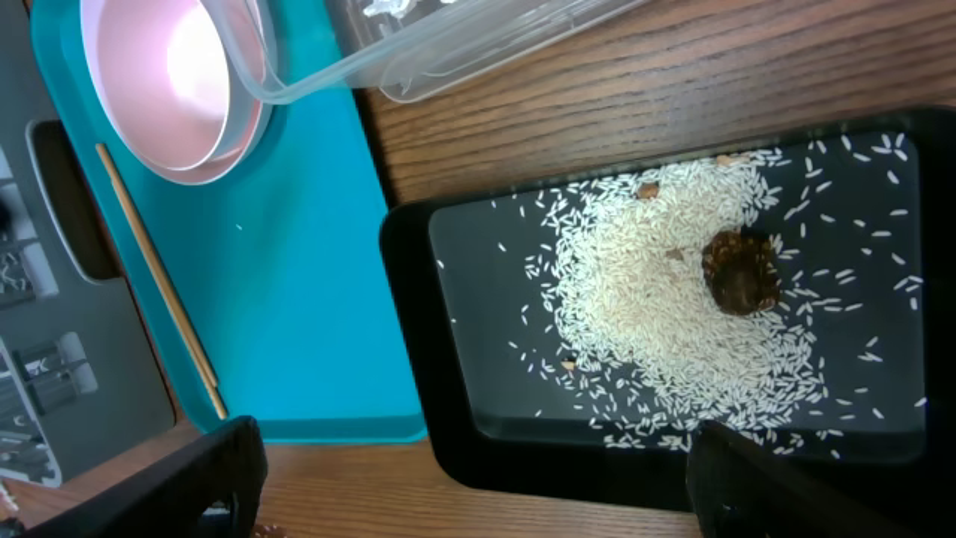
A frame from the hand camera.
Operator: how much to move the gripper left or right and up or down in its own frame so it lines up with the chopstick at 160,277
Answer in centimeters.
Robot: Shift 28.8 cm to the left and 12.0 cm down.
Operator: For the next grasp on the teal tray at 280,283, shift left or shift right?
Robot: For the teal tray at 280,283, it's left.
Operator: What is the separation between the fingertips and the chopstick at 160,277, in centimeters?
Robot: It's 44.8 cm.
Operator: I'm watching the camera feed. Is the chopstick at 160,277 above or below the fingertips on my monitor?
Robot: The chopstick at 160,277 appears above the fingertips in the picture.
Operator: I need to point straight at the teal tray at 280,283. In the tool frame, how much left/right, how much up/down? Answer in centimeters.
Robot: To center the teal tray at 280,283 on the tool axis, the gripper moves 15.6 cm to the left and 10.0 cm down.
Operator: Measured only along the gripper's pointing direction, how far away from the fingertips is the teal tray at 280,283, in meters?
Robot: About 0.272 m.
